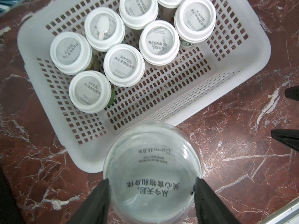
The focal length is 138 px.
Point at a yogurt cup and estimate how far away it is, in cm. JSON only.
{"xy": [152, 158], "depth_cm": 9.0}
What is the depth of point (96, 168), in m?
0.21
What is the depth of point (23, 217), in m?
0.32
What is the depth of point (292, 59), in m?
0.31
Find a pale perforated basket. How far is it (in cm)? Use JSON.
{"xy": [248, 54], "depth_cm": 23.0}
